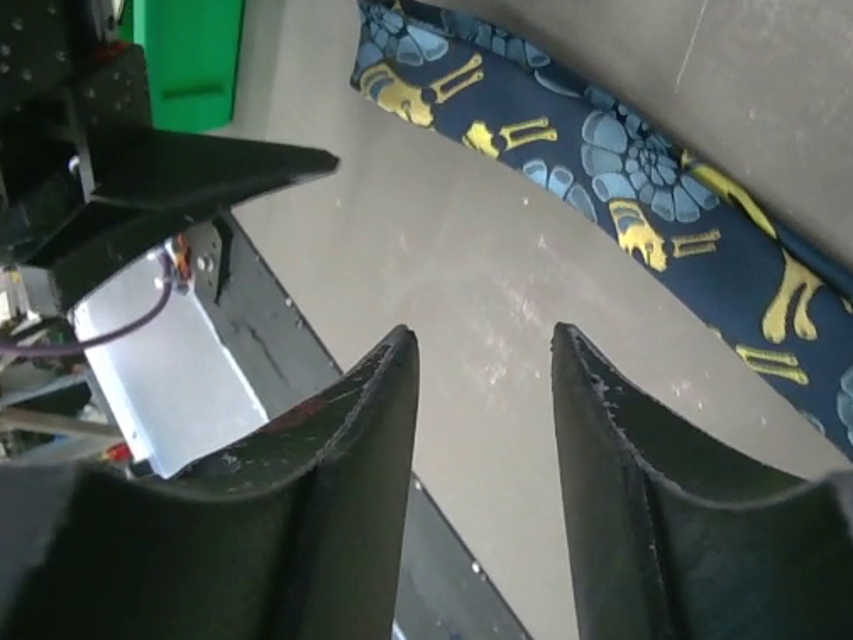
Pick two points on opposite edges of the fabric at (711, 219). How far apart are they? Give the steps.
Real size ≈ 3.5 cm
Edges: (664, 283), (738, 184)
Size in pixels = √((738 - 664)² + (283 - 184)²) = 124 px
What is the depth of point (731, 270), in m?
0.18
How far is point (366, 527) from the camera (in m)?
0.09
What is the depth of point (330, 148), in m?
0.35
